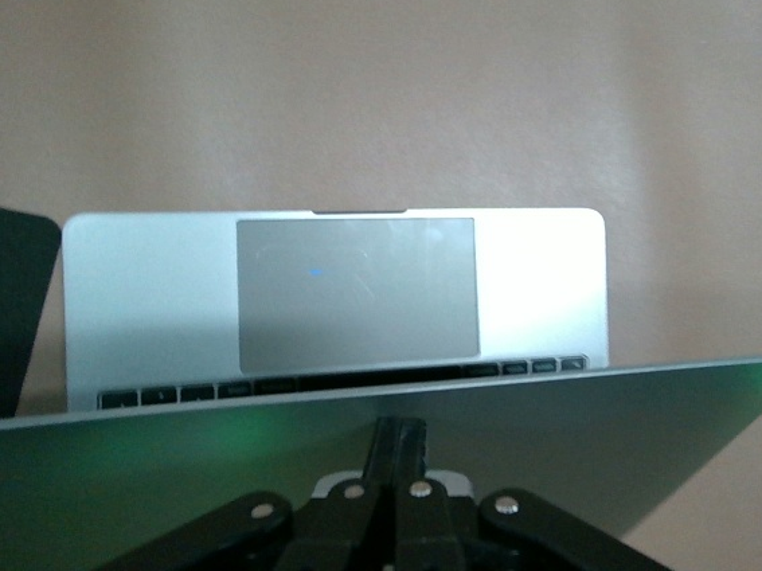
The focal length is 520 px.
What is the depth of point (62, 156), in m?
0.272
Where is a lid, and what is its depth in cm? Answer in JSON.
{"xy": [645, 437], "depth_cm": 19.7}
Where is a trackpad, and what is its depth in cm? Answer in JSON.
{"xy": [356, 293], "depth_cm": 29.8}
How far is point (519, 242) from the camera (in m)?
0.321
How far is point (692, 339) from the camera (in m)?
0.349
